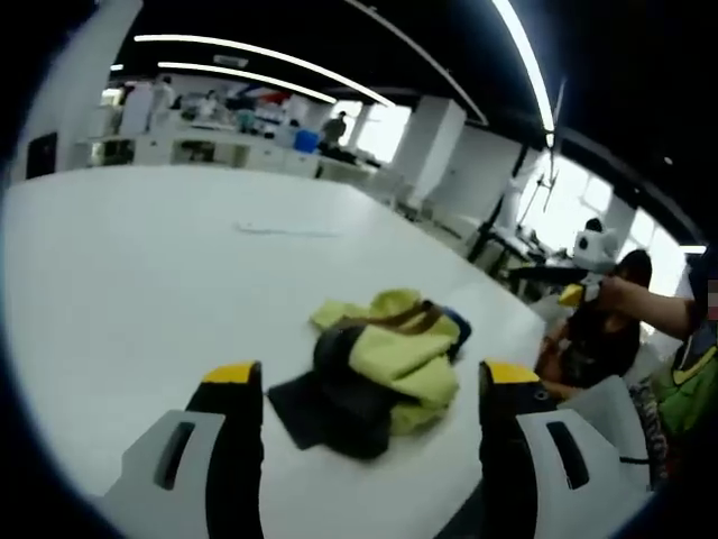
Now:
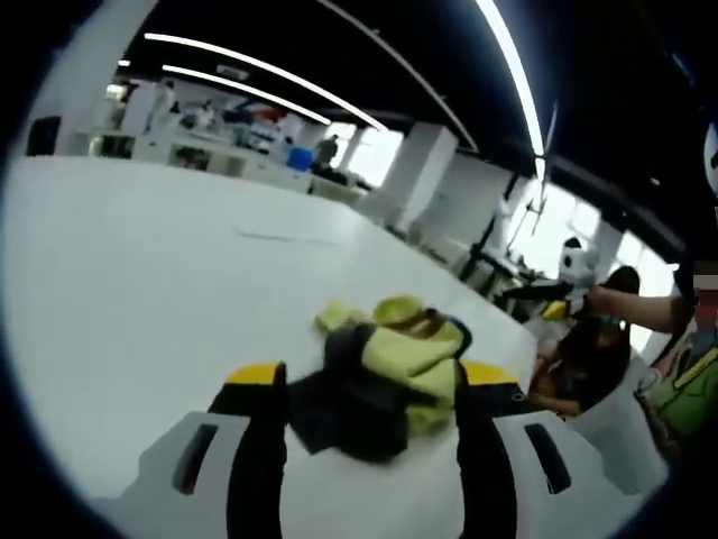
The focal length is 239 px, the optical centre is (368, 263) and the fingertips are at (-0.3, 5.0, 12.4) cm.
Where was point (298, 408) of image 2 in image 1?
[287, 405]
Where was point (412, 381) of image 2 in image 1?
[395, 383]
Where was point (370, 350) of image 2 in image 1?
[358, 352]
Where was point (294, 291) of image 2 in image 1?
[292, 288]
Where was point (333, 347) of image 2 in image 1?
[322, 349]
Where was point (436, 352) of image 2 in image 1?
[428, 349]
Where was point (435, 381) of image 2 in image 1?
[421, 383]
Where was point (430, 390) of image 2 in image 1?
[413, 392]
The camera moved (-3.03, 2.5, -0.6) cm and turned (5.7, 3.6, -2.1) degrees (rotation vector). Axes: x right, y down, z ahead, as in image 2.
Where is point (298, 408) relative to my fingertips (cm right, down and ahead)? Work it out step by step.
Match in image 1: (287, 405)
Lens distortion: too large to triangulate
Depth by eye ≈ 17.8 cm
Right of the camera ≈ -6.2 cm
Down from the camera ≈ 12.9 cm
From the fingertips = (right, down, depth) − fingertips = (-6.2, 12.9, 17.8) − (-0.3, 5.0, 12.4) = (-5.9, 7.9, 5.4) cm
Between the fingers? no
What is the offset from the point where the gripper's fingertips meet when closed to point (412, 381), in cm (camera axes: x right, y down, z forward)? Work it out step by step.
Match in image 1: (395, 383)
Lens distortion: small
With the camera's turn undone = (395, 383) rotated by (-5.7, -3.6, 2.1) degrees = (376, 414)
Parallax in x = 376 − 412 = -36 px
Pixels from centre = 376 − 368 = 8 px
Depth = (focal length × move right − pixels from centre × move ahead) ÷ parallax = (239 × (-3.03) − 8 × (-0.6)) ÷ (-36) = (-724.17 − (-4.8)) ÷ (-36) = -719.37 ÷ (-36) = 20.0 cm
Right of the camera ≈ 4.1 cm
Down from the camera ≈ 10.9 cm
From the fingertips = (right, down, depth) − fingertips = (4.1, 10.9, 20.0) − (-0.3, 5.0, 12.4) = (4.4, 5.9, 7.6) cm
Between the fingers? no
